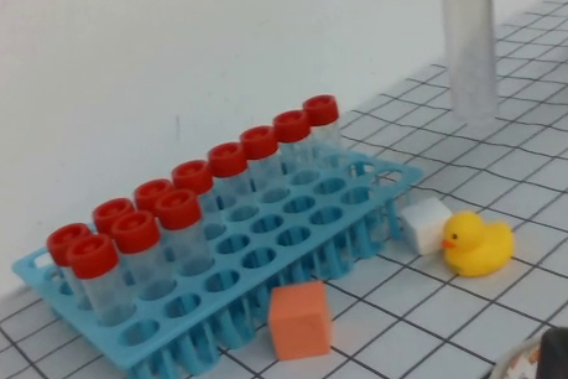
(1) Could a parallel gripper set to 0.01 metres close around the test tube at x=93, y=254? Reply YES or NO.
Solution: NO.
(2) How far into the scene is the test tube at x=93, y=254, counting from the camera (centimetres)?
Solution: Roughly 46.0 centimetres.
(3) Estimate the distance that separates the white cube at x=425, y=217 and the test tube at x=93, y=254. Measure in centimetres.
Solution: Roughly 24.2 centimetres.
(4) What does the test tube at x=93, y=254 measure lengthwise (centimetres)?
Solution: Roughly 5.9 centimetres.
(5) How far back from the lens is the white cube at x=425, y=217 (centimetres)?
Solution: Roughly 56.2 centimetres.
